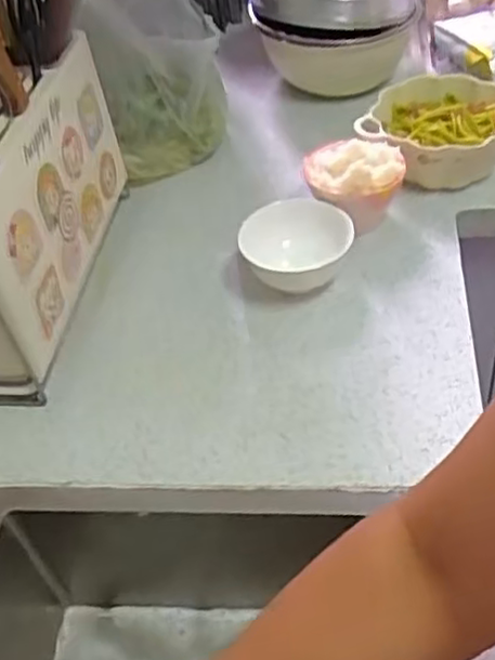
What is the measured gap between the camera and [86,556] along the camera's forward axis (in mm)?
762

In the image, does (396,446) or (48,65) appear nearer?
(396,446)

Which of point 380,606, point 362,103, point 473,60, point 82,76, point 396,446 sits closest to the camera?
point 380,606

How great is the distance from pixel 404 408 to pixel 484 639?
1.210 feet

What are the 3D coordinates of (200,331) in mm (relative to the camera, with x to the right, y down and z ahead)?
(-51, 2, 833)

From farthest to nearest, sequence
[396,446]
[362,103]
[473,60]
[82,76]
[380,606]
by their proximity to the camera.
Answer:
[362,103], [473,60], [82,76], [396,446], [380,606]

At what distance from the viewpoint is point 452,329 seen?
0.78 m

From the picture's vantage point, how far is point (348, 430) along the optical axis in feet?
2.32

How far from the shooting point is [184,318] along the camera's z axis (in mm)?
854

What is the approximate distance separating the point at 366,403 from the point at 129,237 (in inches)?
15.53

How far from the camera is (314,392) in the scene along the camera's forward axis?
75.2 centimetres

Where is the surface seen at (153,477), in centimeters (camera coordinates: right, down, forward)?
(-8.6, 13.6, 70.3)

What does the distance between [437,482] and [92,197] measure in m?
0.60

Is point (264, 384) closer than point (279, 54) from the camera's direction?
Yes

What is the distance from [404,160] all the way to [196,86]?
1.007 ft

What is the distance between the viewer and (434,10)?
1134 mm

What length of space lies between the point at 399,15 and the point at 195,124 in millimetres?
328

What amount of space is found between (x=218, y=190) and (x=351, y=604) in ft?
2.44

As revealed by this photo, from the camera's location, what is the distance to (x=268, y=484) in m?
0.68

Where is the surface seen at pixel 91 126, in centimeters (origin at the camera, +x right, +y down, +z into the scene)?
(-17.4, -22.9, 84.7)

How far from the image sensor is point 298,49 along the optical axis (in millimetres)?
1046

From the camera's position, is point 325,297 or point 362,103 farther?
point 362,103

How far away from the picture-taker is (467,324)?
78.7 centimetres
